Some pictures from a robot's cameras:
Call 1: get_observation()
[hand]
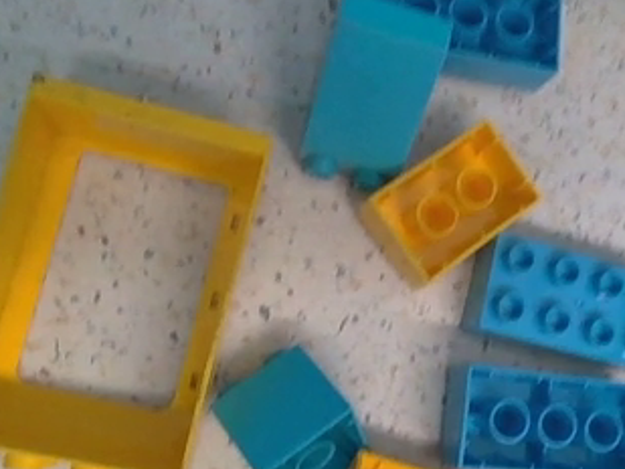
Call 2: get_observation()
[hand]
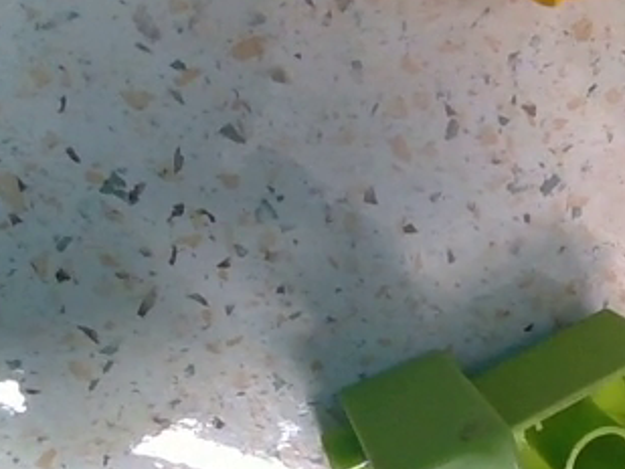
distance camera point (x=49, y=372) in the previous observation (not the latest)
23.9 cm
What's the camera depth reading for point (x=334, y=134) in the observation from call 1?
23.7 cm
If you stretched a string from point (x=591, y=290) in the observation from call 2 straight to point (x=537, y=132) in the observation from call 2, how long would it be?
3.1 cm
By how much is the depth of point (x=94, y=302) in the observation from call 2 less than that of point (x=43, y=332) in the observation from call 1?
11.9 cm
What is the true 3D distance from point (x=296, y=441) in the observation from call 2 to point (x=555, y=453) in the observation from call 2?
4.3 cm
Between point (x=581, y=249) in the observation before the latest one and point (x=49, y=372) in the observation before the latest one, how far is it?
17.5 cm
